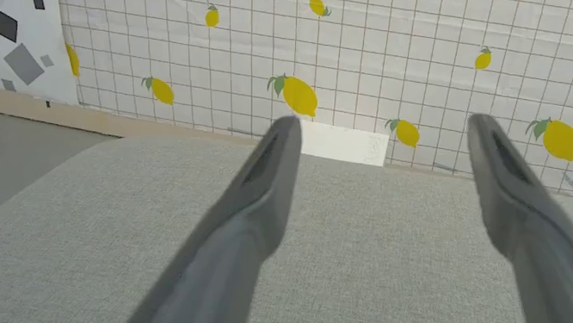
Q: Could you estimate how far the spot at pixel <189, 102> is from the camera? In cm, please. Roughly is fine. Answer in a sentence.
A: Looking through the camera, the spot at pixel <189, 102> is about 109 centimetres away.
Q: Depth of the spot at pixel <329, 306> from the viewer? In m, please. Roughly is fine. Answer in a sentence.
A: The camera is separated from the spot at pixel <329, 306> by 0.29 metres.
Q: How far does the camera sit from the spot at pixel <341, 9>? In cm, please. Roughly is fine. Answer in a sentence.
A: The distance between the lens and the spot at pixel <341, 9> is 85 centimetres.
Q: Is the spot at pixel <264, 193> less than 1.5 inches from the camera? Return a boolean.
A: false
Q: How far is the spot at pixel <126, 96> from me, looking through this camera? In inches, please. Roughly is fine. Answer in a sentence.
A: The camera is separated from the spot at pixel <126, 96> by 45 inches.
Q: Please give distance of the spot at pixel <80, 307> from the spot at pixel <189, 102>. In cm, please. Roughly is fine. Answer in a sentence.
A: The distance of the spot at pixel <80, 307> from the spot at pixel <189, 102> is about 83 centimetres.
